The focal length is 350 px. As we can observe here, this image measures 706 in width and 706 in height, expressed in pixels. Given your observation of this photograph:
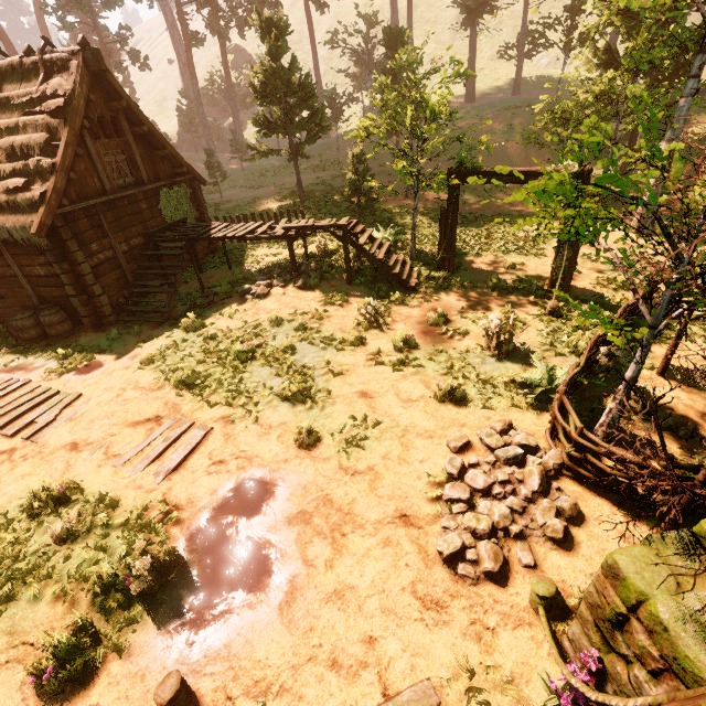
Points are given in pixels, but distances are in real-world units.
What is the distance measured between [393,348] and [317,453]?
3.89 metres

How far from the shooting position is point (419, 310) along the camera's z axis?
11.1 metres

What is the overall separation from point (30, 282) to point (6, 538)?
31.9ft

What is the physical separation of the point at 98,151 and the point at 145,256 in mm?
3669

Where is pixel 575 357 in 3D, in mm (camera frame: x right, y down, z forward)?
(5259, 117, 8352)

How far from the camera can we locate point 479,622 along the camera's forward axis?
423 centimetres

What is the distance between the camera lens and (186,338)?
10383 millimetres

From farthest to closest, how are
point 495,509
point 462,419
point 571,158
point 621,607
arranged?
point 462,419
point 495,509
point 571,158
point 621,607

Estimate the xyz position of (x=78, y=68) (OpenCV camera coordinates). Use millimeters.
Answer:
(-8609, -8921, 11086)

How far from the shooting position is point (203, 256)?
1780 centimetres

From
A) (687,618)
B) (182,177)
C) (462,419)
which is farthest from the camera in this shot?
(182,177)

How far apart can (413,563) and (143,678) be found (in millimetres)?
3431

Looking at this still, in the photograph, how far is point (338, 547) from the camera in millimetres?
5098

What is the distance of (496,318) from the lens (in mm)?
8422

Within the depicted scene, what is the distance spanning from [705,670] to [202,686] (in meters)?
4.64

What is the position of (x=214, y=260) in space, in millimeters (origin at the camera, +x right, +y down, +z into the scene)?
(-6532, -4346, 16656)

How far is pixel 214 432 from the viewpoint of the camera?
7.19 m

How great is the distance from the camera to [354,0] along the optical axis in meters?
63.3

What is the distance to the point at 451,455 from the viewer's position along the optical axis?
625 centimetres

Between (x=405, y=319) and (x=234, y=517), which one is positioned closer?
(x=234, y=517)

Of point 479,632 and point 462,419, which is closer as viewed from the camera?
point 479,632

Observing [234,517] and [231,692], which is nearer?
[231,692]

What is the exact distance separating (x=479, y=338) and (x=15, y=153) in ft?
49.2
